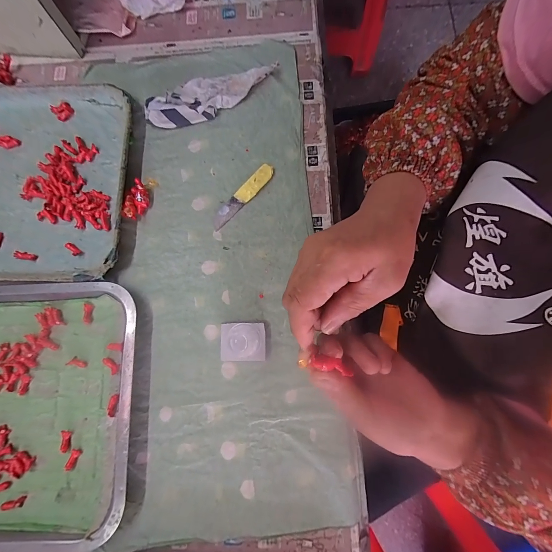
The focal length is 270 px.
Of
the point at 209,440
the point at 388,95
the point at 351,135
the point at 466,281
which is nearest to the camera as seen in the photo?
the point at 466,281

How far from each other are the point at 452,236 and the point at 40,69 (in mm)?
582

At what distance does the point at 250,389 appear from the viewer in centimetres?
30.3

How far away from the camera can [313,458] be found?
0.287 metres

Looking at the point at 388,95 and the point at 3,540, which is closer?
the point at 3,540

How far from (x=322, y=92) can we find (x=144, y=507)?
534mm

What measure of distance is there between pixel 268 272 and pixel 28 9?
433mm

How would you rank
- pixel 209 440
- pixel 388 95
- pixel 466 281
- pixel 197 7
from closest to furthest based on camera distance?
1. pixel 466 281
2. pixel 209 440
3. pixel 197 7
4. pixel 388 95

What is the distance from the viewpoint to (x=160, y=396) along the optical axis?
11.96 inches

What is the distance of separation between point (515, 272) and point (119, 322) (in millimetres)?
401

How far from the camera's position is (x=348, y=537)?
274 mm

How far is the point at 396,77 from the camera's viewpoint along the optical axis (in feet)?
3.835

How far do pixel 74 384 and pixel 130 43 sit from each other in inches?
18.19

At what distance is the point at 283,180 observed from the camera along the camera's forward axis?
344 mm

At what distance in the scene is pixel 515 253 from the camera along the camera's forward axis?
0.226 m

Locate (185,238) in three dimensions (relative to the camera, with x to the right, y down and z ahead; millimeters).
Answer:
(-113, -47, 336)

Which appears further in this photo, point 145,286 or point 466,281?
point 145,286

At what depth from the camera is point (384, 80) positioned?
116.0 cm

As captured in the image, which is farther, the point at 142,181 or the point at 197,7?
the point at 197,7

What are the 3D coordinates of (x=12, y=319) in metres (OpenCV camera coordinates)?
(-0.314, 0.052, 0.322)

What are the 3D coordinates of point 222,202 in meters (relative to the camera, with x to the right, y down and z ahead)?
(-0.068, -0.093, 0.344)

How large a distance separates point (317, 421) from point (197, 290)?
0.202 meters

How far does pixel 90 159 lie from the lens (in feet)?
1.157
